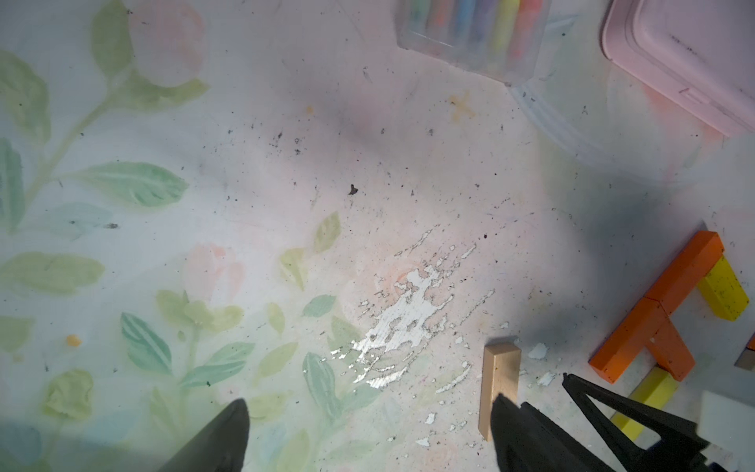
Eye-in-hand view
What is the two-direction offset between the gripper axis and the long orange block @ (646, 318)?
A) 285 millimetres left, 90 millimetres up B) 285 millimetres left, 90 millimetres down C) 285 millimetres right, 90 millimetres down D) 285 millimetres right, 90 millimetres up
C
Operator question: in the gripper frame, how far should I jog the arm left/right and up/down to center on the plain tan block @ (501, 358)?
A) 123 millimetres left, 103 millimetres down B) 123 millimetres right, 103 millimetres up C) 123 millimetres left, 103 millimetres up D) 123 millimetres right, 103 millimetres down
D
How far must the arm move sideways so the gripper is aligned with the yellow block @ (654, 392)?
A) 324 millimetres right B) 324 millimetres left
A
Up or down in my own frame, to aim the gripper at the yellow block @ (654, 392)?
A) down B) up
A
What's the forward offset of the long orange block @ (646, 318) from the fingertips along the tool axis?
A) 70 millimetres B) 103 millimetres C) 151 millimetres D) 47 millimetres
C
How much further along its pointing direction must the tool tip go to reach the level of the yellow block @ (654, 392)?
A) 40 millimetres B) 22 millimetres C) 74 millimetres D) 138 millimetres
D
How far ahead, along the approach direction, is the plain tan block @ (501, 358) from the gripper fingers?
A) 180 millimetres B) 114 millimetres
B
